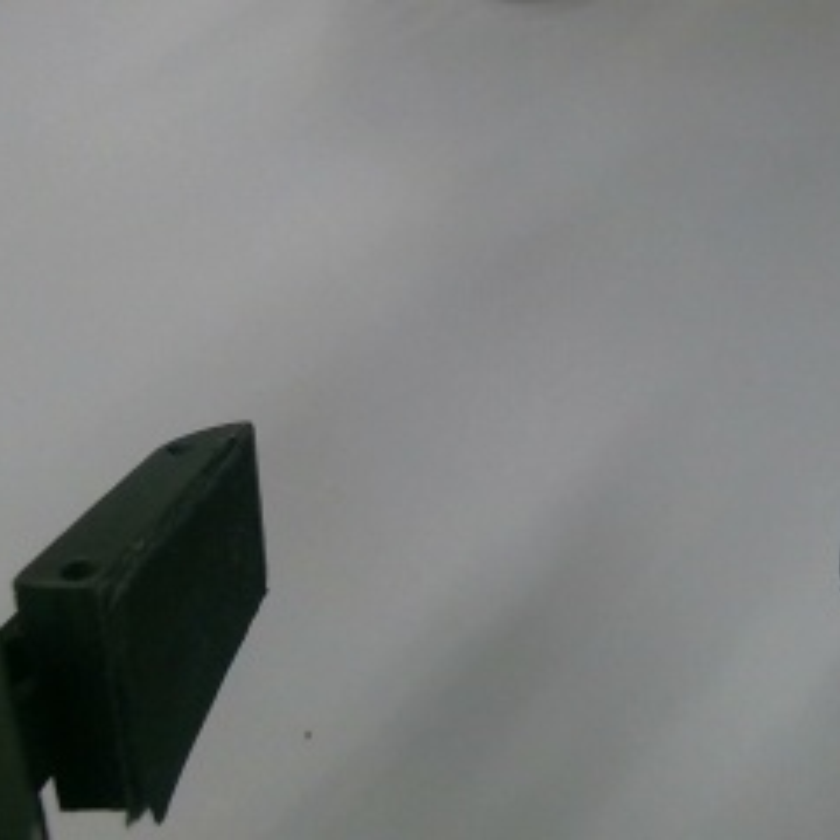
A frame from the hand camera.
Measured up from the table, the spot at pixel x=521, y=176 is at 0.0 centimetres.
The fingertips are 5.7 centimetres off the table.
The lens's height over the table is 15.7 centimetres.
